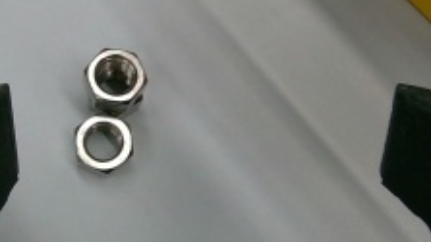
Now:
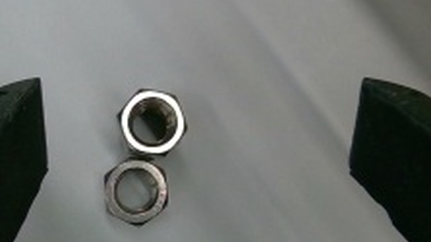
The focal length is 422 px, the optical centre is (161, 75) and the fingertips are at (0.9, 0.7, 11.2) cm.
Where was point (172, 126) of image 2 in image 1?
[134, 78]
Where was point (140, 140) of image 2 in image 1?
[105, 90]
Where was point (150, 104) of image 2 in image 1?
[113, 61]
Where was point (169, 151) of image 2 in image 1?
[131, 100]
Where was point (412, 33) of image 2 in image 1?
[343, 11]
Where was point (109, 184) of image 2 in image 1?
[78, 137]
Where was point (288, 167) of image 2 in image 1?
[242, 121]
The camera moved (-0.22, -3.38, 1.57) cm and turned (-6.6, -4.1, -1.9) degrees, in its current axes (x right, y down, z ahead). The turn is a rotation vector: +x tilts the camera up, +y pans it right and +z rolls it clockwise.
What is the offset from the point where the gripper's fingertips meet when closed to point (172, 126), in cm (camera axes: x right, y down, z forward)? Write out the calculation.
In image 1: (134, 78)
Lens distortion: small
Corrected for the turn = (134, 78) rotated by (6.6, 4.1, 1.9) degrees = (165, 29)
Parallax in y = 29 − 126 = -97 px
Pixels from centre = 29 − 75 = -46 px
Depth = (focal length × move down − pixels from centre × move ahead) / parallax = (422 × (-3.38) − (-46) × 1.57) / (-97) = (-1426.36 − (-72.22)) / (-97) = -1354.14 / (-97) = 14.0 cm
Right of the camera = (x − centre x) × depth / focal length = (172 − 161) × 14.0 / 422 = 0.4 cm
Down from the camera = (y − centre y) × depth / focal length = (126 − 75) × 14.0 / 422 = 1.7 cm
Offset = (right, down, depth) − fingertips = (0.4, 1.7, 14.0) − (0.9, 0.7, 11.2) = (-0.5, 1.0, 2.8) cm
Between the fingers? no
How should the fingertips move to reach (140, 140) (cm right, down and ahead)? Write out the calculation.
In image 1: (105, 90)
Lens distortion: small
Corrected for the turn = (105, 90) rotated by (6.6, 4.1, 1.9) degrees = (136, 40)
Parallax in y = 40 − 140 = -100 px
Pixels from centre = 40 − 75 = -35 px
Depth = (focal length × move down − pixels from centre × move ahead) / parallax = (422 × (-3.38) − (-35) × 1.57) / (-100) = (-1426.36 − (-54.95)) / (-100) = -1371.41 / (-100) = 13.7 cm
Right of the camera = (x − centre x) × depth / focal length = (140 − 161) × 13.7 / 422 = -0.7 cm
Down from the camera = (y − centre y) × depth / focal length = (140 − 75) × 13.7 / 422 = 2.1 cm
Offset = (right, down, depth) − fingertips = (-0.7, 2.1, 13.7) − (0.9, 0.7, 11.2) = (-1.6, 1.4, 2.5) cm
Between the fingers? no
